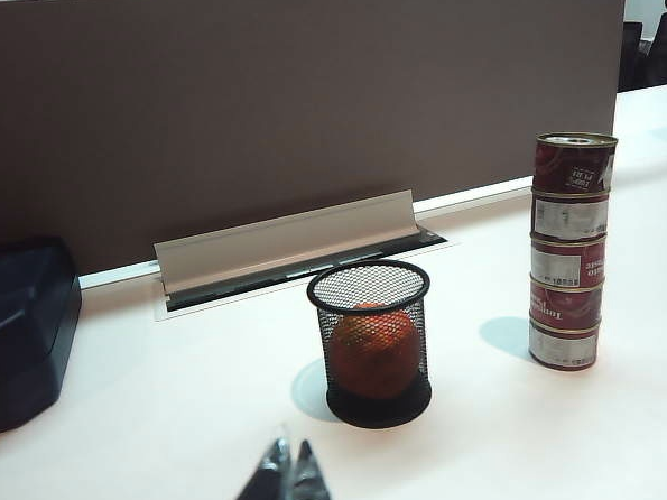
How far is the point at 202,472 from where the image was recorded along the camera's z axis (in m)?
0.349

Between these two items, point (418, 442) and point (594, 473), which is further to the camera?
point (418, 442)

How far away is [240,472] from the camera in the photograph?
13.56 inches

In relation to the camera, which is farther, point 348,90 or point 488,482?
point 348,90

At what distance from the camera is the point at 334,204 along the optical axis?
0.755 meters

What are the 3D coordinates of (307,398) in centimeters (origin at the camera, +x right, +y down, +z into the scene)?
(-2.1, 12.0, 41.0)

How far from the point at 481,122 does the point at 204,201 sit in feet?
1.441

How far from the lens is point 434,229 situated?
2.457 ft

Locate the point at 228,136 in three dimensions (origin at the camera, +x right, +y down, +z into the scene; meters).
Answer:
(-0.138, -0.149, 0.669)

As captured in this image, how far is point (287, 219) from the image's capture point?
0.698 meters

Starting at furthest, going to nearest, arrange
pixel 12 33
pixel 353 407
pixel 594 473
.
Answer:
pixel 12 33, pixel 353 407, pixel 594 473

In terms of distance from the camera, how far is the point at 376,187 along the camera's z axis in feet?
2.529

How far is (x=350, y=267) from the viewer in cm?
41.0

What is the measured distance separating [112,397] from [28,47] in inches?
15.57

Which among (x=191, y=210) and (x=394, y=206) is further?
(x=394, y=206)

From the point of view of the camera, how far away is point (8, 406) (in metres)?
0.412

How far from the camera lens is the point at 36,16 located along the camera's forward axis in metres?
0.557

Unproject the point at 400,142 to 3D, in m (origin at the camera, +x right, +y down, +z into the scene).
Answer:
(0.100, -0.160, 0.760)

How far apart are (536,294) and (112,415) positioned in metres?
0.358

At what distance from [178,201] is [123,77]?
0.160m

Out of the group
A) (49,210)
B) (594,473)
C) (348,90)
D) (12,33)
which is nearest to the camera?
(594,473)

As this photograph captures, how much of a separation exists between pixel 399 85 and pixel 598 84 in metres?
0.369

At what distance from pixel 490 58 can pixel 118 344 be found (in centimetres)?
64.2
